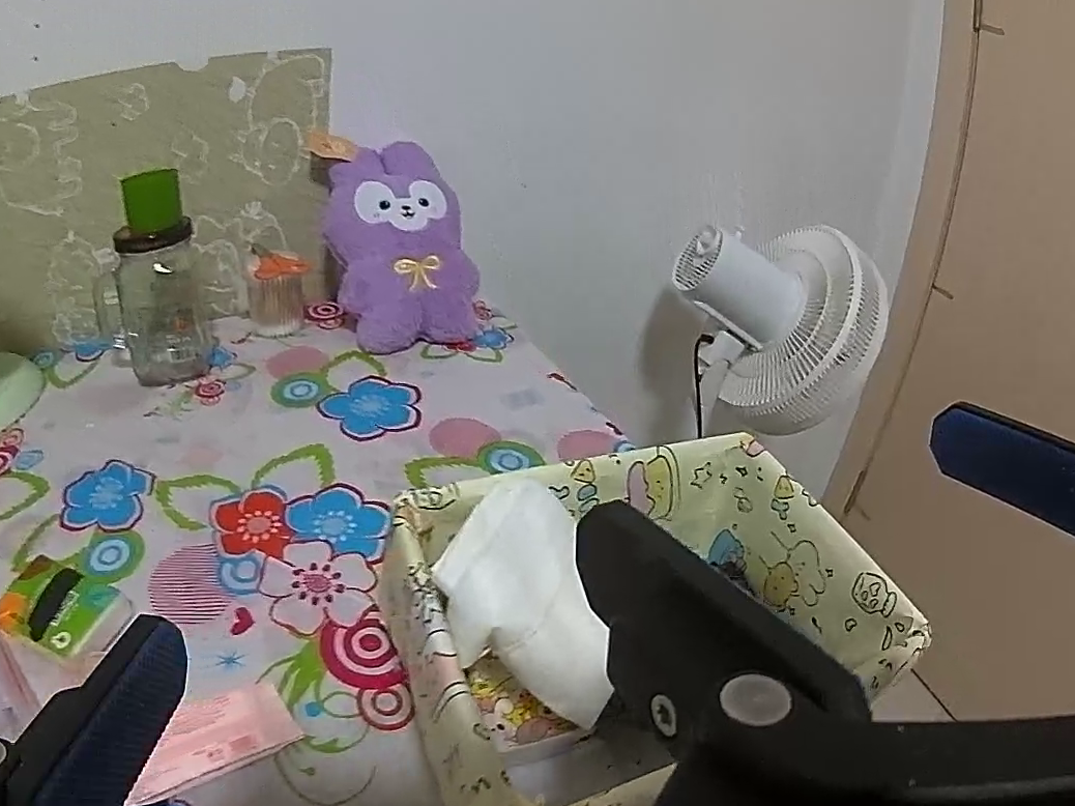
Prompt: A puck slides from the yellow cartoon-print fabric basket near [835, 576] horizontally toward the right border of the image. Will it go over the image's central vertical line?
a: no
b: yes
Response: a

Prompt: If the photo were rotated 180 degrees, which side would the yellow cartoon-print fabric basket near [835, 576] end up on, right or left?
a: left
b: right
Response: a

